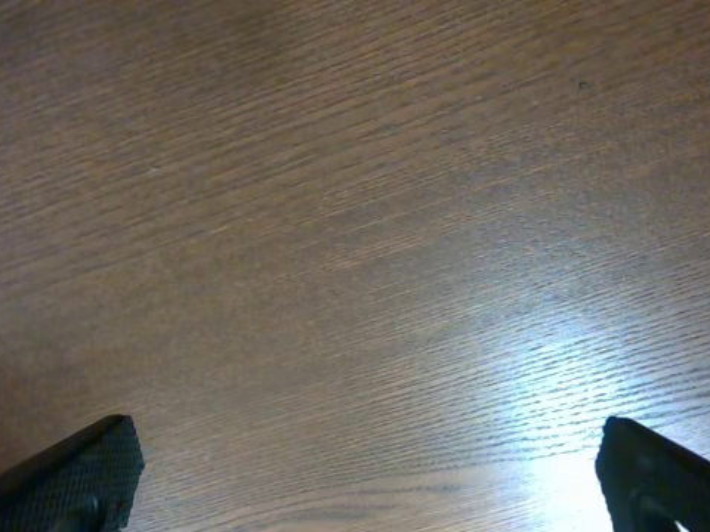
What's the range from the camera to pixel (71, 84)?
1: 0.649m 2: 0.194m 3: 0.355m
2
What is the depth value of pixel (675, 231)?
1: 0.436m 2: 0.209m 3: 0.101m
2
For the log: distance between pixel (17, 340) and pixel (71, 84)?
1: 0.122m 2: 0.180m
1
What's the depth of pixel (17, 340) in this frame?
1: 0.324m 2: 0.227m
2
Range to pixel (117, 175)?
1: 0.124m 2: 0.204m
2
Using depth, how far is pixel (607, 152) from pixel (117, 175)?
1: 0.103m 2: 0.051m 3: 0.421m 4: 0.208m
4
How far into the scene is pixel (484, 107), counting from the camera?
1: 0.426m 2: 0.196m
2
What depth would a depth sensor at the camera report for pixel (132, 42)?
1: 0.026m 2: 0.050m 3: 0.097m 4: 0.190m
4
